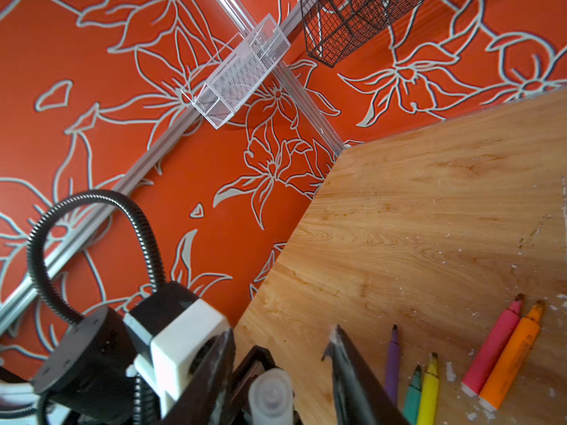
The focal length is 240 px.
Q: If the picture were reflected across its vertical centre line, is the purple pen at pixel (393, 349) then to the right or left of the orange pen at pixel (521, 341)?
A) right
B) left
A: A
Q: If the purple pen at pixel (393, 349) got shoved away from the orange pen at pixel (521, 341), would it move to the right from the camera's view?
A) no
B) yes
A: A
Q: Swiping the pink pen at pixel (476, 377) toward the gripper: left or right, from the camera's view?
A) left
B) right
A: A
